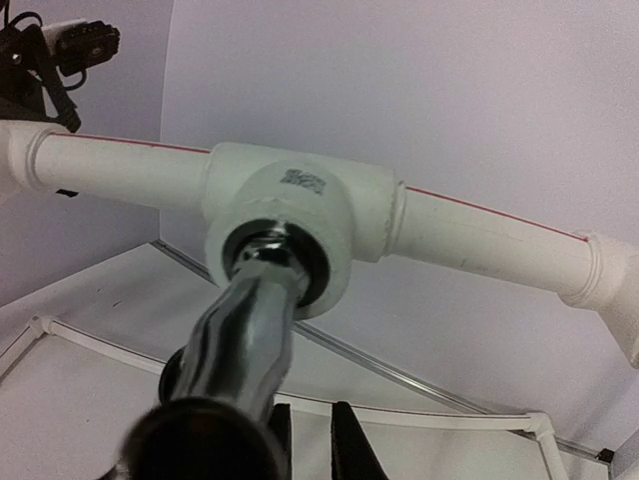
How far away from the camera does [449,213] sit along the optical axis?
0.11 meters

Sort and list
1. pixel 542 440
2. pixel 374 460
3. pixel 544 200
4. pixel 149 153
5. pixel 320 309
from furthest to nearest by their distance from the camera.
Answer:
pixel 542 440 → pixel 544 200 → pixel 149 153 → pixel 320 309 → pixel 374 460

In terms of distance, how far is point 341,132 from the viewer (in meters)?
0.50

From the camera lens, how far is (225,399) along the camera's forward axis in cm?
4.7

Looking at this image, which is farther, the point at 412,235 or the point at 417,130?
the point at 417,130

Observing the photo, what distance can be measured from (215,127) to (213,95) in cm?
6.3

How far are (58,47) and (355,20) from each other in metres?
0.40

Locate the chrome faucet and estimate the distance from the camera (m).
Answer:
(255, 320), 0.062 m

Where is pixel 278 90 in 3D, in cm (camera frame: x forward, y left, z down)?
(53.2, 5.7, -24.8)

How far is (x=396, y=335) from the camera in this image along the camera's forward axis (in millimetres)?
556

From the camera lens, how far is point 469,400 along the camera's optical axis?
51.2cm

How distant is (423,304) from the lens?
51.5cm

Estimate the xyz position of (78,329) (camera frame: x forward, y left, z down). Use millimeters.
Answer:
(491, 407, 154)

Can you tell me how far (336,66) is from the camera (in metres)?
0.47

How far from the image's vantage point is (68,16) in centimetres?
41.3

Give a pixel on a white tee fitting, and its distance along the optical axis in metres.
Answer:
(300, 195), 0.084 metres

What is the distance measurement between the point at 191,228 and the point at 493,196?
0.62 meters

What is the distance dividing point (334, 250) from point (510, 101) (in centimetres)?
41.4

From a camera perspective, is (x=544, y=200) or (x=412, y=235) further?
(x=544, y=200)
